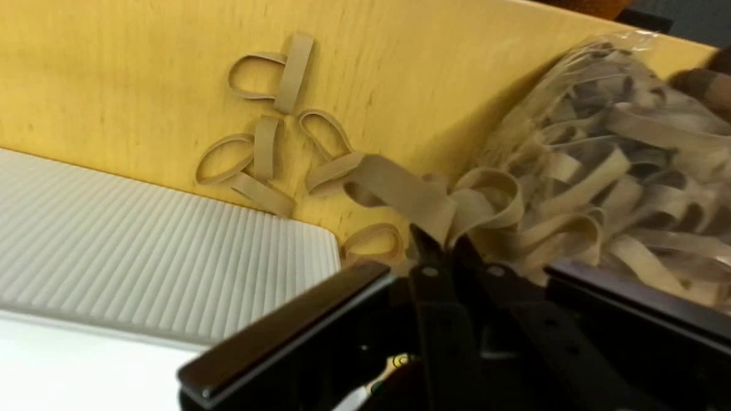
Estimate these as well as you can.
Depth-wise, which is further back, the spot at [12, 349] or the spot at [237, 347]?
spot at [12, 349]
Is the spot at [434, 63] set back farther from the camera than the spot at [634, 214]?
yes
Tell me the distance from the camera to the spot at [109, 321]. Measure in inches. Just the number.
8.3
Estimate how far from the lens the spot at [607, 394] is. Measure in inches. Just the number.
2.9
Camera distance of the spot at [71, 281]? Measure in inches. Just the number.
8.9
